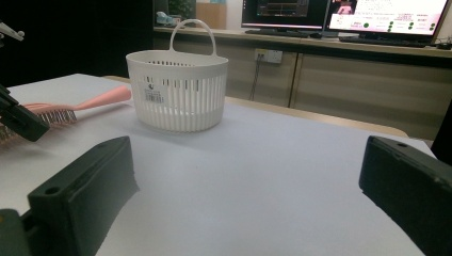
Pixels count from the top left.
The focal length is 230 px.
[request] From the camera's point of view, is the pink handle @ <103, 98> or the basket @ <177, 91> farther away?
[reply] Looks like the pink handle.
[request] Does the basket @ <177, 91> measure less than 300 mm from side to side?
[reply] Yes
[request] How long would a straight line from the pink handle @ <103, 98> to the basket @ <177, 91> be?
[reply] About 6.2 in apart.
